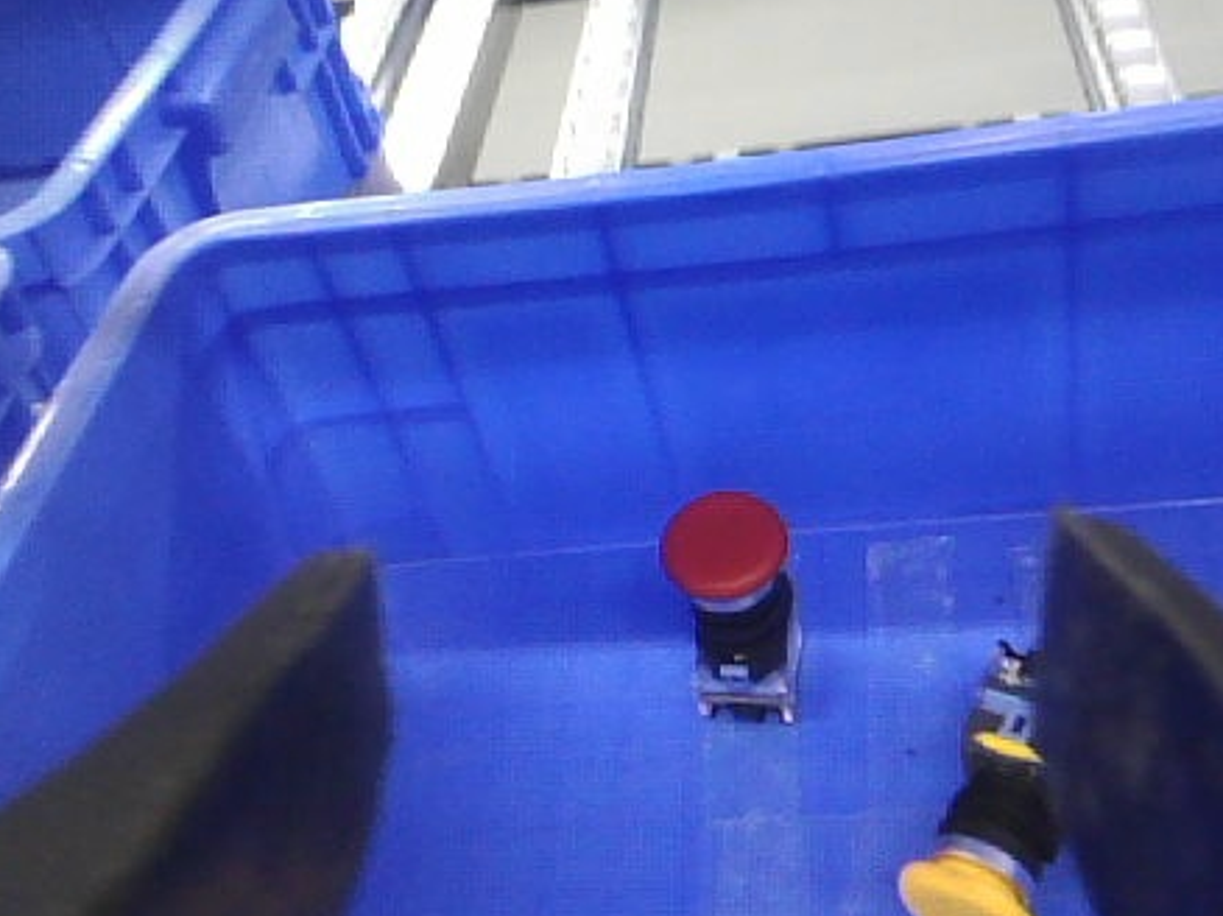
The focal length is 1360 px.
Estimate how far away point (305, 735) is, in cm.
9.5
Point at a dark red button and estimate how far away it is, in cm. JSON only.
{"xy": [724, 548], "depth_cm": 40.1}
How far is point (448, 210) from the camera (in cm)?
41.3
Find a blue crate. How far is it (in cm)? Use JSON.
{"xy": [60, 79], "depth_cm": 76.5}
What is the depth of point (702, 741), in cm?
43.5
